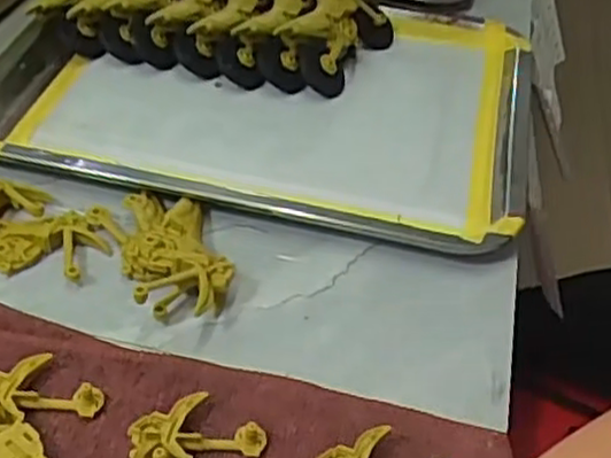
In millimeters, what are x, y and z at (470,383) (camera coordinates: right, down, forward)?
(80, 76, 410)

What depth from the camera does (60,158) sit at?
479 millimetres

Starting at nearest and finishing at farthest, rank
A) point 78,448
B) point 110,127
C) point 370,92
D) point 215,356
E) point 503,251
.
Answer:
1. point 78,448
2. point 215,356
3. point 503,251
4. point 110,127
5. point 370,92

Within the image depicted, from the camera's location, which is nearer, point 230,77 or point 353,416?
point 353,416

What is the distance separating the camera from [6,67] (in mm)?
523

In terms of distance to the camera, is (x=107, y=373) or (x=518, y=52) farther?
(x=518, y=52)

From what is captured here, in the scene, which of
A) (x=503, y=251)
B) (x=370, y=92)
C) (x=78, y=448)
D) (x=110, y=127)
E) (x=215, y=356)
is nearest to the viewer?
(x=78, y=448)

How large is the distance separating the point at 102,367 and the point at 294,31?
10.81 inches

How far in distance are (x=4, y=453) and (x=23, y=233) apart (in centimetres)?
14.1

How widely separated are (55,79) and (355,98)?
20.7 centimetres

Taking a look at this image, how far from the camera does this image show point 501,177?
20.09 inches

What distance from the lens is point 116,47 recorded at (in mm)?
564

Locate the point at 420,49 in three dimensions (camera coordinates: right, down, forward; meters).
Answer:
(0.086, -0.134, 0.627)

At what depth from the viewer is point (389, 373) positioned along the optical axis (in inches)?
16.04

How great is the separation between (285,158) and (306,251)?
0.266ft

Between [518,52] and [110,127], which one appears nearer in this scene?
[110,127]

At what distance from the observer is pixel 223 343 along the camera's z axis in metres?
0.41

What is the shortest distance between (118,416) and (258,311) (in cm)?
9.5

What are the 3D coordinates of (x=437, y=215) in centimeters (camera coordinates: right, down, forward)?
(7.7, -0.8, 49.3)

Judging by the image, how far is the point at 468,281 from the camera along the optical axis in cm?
46.0

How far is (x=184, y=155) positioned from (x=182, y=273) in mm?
126

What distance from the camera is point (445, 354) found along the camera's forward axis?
1.378 ft

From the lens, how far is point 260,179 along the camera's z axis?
1.671ft
